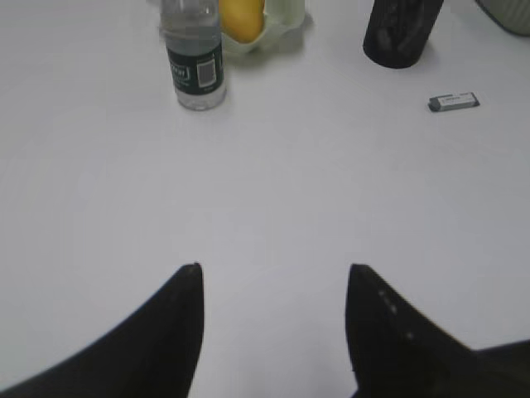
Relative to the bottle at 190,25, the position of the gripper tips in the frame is lower.
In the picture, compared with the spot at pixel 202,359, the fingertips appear higher.
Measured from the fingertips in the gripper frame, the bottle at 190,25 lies 0.076m to the left, 0.079m up and 0.306m forward.
